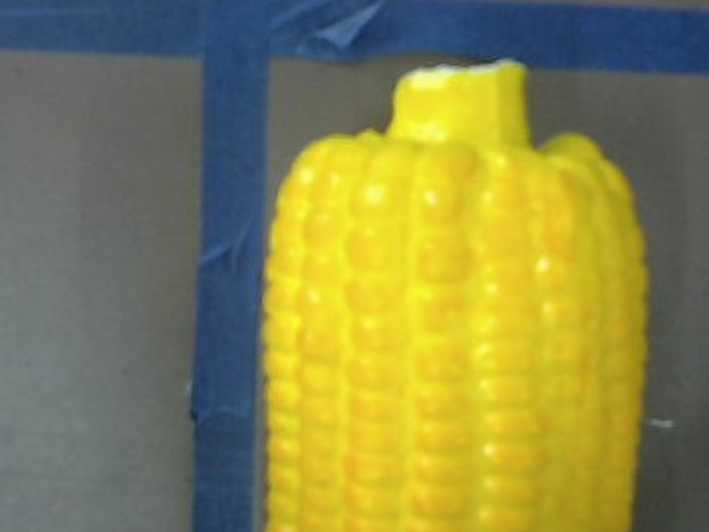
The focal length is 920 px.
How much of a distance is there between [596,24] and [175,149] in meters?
0.069

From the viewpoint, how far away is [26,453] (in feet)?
0.487

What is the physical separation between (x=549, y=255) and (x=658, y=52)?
5.7 cm

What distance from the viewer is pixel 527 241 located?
0.352 feet

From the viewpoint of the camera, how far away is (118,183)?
0.475 ft

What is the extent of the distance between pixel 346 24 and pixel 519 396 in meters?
0.067

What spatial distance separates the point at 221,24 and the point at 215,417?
6.2 centimetres

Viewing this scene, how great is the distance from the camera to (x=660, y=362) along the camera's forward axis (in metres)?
0.153

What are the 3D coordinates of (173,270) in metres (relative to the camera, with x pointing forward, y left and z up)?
(0.147, 0.029, -0.001)

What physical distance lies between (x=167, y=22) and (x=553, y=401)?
82 millimetres

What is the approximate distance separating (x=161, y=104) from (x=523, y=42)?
57 mm

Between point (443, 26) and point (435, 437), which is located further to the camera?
point (443, 26)

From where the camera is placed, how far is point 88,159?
0.144m

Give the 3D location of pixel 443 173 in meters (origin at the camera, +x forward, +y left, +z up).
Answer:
(0.109, -0.011, 0.011)

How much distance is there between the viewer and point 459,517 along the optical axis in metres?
0.109

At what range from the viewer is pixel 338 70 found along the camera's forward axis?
0.145 metres

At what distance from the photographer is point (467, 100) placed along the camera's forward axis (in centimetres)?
11.5

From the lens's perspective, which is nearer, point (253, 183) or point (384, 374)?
point (384, 374)

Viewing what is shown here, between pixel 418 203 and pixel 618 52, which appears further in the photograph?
pixel 618 52

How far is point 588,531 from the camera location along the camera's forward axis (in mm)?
113

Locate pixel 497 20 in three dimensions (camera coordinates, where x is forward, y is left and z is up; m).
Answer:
(0.145, -0.022, 0.038)
